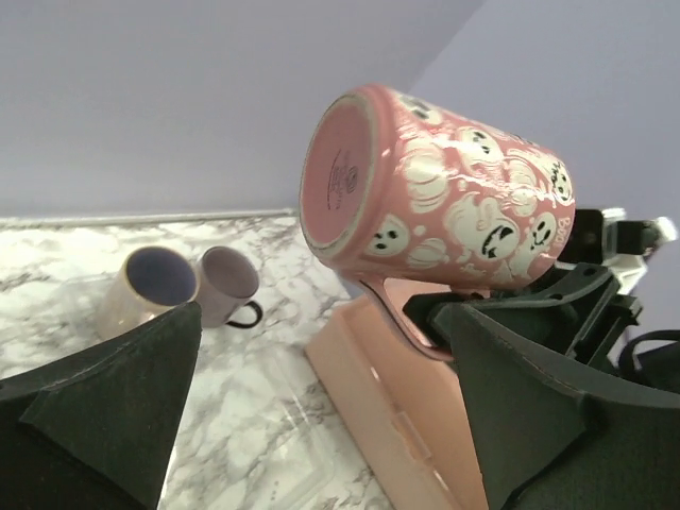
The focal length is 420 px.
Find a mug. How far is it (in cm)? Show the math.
Location: (156, 281)
Endpoints: (100, 306), (190, 263)
Span in the image = sqrt((190 - 100)**2 + (306 - 263)**2) = 100 px
Actual span ~ 11.4 cm
Distance from the camera = focal length * actual span / span in the image = 420 * 11.4 / 100 = 47.9 cm
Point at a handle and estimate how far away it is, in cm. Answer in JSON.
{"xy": [253, 305], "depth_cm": 59.3}
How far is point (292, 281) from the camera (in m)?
0.81
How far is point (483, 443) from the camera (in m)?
0.12
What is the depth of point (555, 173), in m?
0.20
